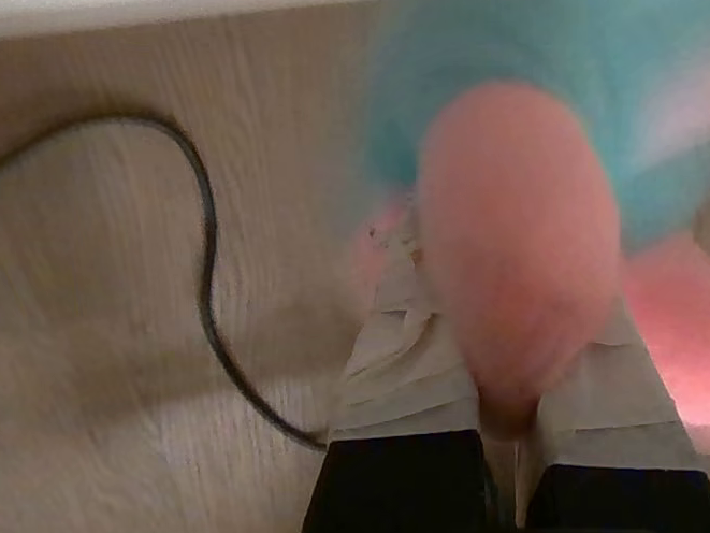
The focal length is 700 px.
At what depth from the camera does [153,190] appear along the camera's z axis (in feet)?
1.90

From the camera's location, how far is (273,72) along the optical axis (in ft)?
1.90

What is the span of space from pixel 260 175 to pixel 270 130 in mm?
39

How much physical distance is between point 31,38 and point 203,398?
1.081ft

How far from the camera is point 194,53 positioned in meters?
0.56

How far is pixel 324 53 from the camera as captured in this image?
59.0 centimetres

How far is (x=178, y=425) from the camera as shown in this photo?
656mm

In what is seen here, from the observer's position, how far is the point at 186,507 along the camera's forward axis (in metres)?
0.69

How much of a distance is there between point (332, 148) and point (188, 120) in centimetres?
12.4

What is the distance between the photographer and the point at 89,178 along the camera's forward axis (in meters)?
0.56

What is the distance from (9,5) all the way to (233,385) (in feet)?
1.18

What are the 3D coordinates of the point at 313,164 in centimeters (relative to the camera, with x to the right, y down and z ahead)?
(-3.7, -9.0, 61.8)

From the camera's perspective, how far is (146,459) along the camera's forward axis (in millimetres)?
657

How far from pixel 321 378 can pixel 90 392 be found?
0.670 feet

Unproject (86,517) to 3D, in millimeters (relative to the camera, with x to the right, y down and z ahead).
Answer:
(-238, 223, 658)

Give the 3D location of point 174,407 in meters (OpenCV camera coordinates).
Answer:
(-0.160, 0.125, 0.649)

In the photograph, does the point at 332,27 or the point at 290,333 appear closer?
the point at 332,27

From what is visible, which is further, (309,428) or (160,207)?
(309,428)

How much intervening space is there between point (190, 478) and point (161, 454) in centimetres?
4.0

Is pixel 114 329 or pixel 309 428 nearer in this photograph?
pixel 114 329

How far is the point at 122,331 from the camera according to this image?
24.02 inches
